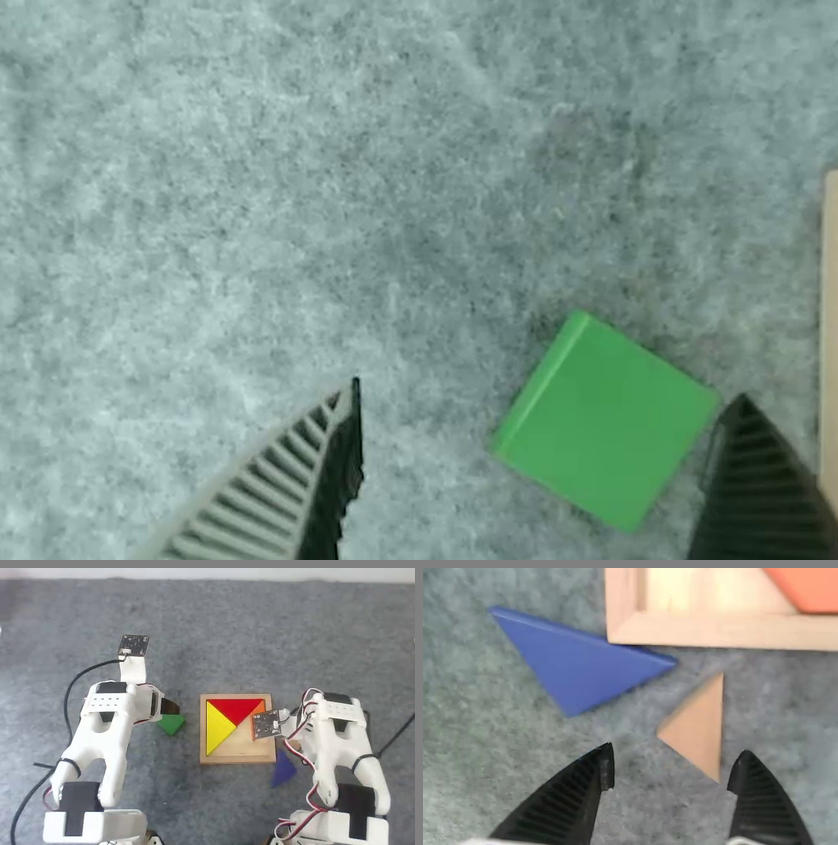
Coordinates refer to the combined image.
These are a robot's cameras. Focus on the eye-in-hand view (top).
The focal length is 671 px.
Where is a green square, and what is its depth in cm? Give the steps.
Pixel: (605, 423)
Edge pixels: (530, 378), (677, 470)
Size in pixels = sqrt((677 - 530)^2 + (470 - 378)^2) = 173 px
True size ≈ 3.4 cm
Depth = focal length * true size / size in pixels = 671 * 3.4 / 173 = 13.2 cm
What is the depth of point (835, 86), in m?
0.130
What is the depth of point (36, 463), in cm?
13.6
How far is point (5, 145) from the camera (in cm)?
12.4
